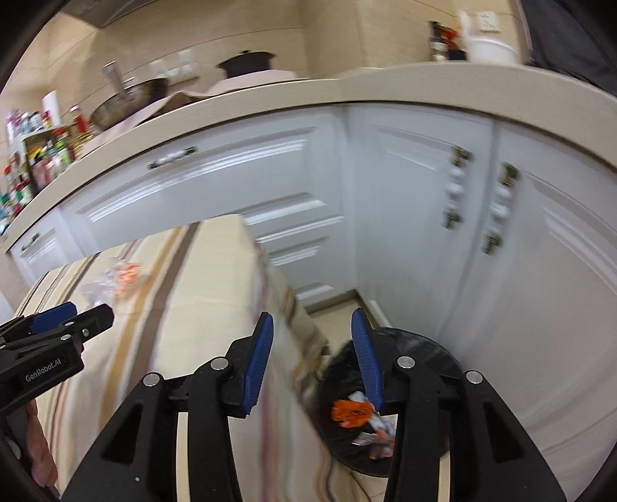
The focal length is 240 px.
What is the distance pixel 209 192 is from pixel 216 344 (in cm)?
43.5

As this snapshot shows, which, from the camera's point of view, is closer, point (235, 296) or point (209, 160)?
point (235, 296)

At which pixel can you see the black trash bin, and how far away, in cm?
[432,355], 37.7 cm

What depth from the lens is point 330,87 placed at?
43.5cm

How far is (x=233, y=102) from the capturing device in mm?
396

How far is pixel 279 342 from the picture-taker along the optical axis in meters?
0.294

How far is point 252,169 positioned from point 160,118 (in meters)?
0.255

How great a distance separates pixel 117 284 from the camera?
22.0 centimetres

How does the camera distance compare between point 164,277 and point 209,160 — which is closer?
point 164,277

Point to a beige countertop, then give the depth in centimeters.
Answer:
(347, 89), 41.5 centimeters

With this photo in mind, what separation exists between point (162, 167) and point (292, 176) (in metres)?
0.321

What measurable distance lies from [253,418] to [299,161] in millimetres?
535

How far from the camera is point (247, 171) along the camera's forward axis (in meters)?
0.516

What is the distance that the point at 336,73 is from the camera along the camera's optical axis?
25.40 inches

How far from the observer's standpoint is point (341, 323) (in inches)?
34.62

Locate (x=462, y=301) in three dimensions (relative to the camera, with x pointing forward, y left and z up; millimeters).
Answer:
(338, -255, -70)

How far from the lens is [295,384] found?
1.022ft

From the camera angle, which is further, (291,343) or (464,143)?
(291,343)

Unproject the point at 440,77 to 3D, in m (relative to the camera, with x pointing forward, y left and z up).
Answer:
(0.196, -0.160, 0.226)
